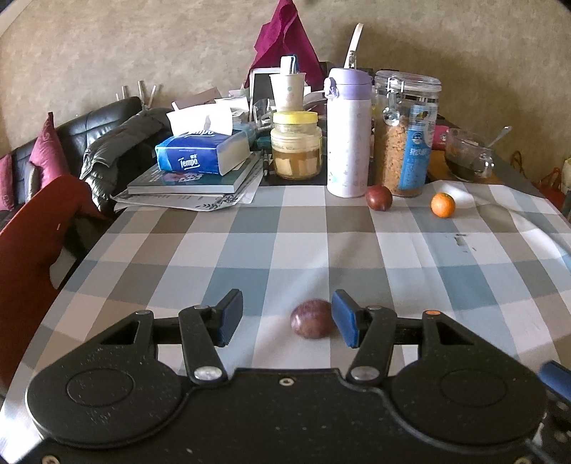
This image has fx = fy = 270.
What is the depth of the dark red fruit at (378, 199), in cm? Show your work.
Actual size ≈ 3.8 cm
Edges: (378, 184), (378, 211)
Size in the image = 211 - 184 = 27 px
Distance from the camera = focal length * actual size / size in the image = 270 * 3.8 / 27 = 38.0 cm
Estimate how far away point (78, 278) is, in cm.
28.4
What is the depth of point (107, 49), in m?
1.132
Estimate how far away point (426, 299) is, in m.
0.238
